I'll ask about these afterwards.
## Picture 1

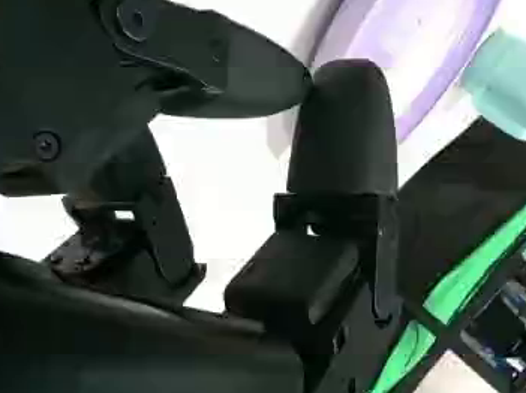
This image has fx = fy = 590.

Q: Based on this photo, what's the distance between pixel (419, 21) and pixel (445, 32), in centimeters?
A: 4.2
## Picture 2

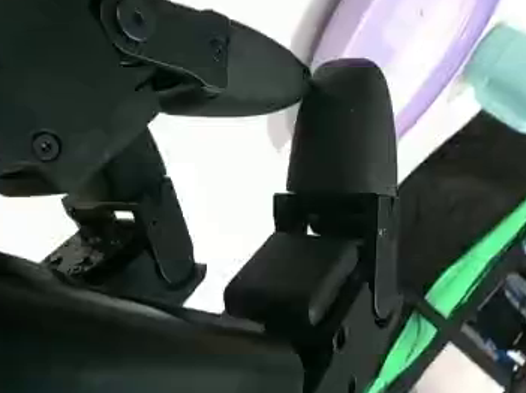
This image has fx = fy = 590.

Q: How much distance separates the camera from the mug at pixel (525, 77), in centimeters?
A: 49.6
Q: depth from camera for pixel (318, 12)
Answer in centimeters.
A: 29.1
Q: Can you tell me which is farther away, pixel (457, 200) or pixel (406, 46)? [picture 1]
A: pixel (457, 200)
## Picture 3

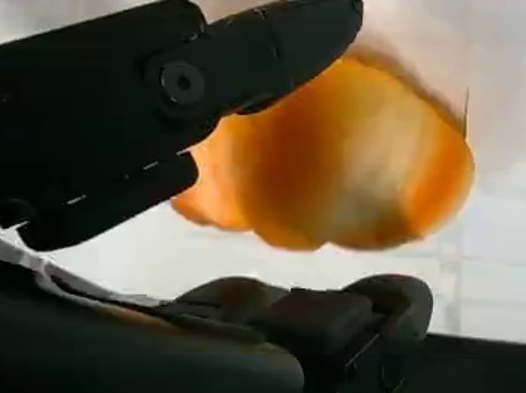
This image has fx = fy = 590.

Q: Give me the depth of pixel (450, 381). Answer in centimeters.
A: 74.5
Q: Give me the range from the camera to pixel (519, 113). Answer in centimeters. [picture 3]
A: 17.3
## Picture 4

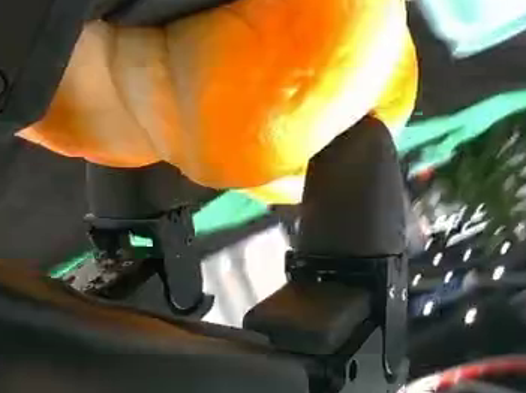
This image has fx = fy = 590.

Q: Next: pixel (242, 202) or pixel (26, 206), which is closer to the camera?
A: pixel (26, 206)
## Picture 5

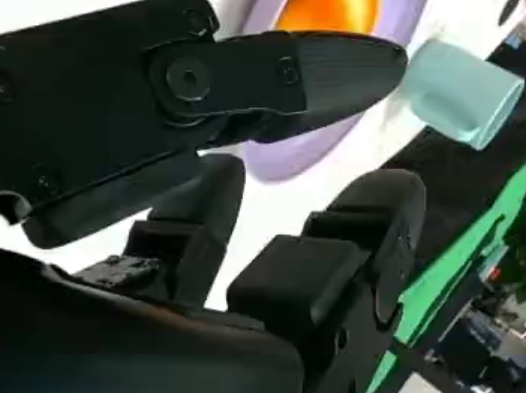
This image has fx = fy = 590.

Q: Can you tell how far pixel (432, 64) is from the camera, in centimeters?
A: 53.2
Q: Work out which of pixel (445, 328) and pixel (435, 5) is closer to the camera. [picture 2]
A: pixel (435, 5)
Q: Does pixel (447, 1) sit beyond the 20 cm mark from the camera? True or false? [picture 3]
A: false
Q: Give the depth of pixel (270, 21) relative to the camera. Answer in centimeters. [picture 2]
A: 26.8
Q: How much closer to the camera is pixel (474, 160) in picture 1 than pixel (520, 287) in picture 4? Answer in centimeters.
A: 386.4
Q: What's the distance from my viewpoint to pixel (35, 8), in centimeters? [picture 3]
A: 17.9
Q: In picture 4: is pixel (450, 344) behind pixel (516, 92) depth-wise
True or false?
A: true
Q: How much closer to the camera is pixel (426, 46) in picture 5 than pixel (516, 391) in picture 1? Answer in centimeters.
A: 27.0
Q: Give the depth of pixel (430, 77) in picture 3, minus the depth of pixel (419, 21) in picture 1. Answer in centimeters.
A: -20.4
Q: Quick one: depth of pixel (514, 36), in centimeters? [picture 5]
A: 112.9
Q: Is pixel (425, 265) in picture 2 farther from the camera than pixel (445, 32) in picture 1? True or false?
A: true
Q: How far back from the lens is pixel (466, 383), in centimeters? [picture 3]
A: 73.8
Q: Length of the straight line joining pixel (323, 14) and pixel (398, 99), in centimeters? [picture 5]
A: 31.4
